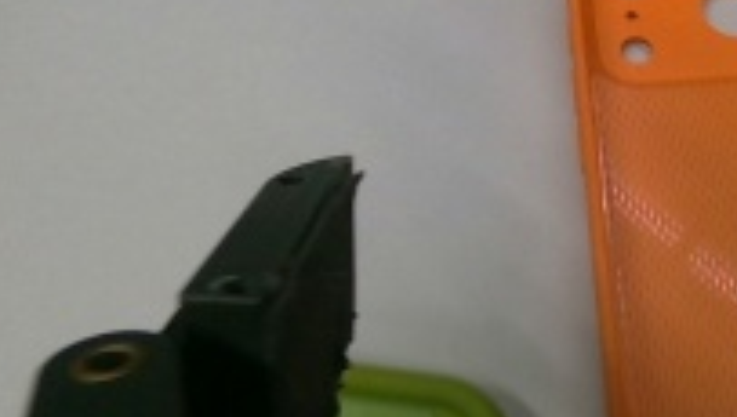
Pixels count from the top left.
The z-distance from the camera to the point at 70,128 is 8 inches.
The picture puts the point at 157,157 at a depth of 8 inches.
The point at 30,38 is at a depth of 9 inches.
